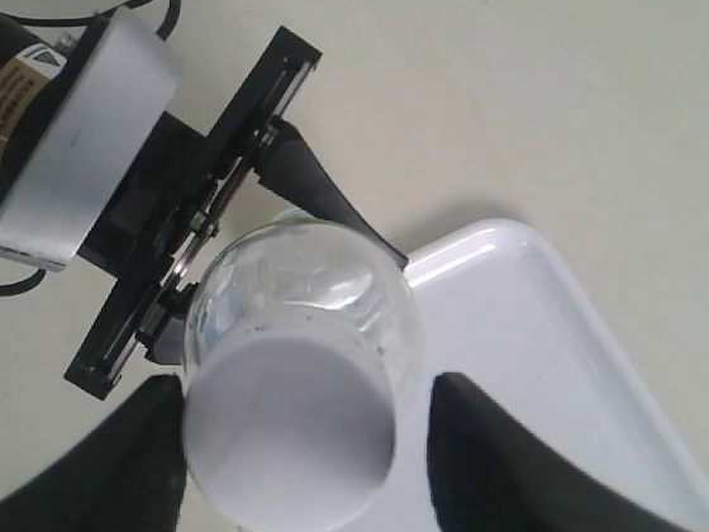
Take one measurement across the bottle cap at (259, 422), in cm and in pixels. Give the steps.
True span ≈ 3.4 cm
Edge pixels: (185, 422), (394, 422)
Apparent span = 394 - 185 = 209 px
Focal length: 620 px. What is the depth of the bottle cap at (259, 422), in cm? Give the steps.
Distance = focal length × true span / apparent span = 620 × 3.4 / 209 = 10.1 cm
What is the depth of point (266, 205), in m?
0.37
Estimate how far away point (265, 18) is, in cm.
41.1
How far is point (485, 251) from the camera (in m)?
0.34
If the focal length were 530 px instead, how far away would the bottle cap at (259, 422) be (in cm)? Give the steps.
Distance = focal length × true span / apparent span = 530 × 3.4 / 209 = 8.6 cm
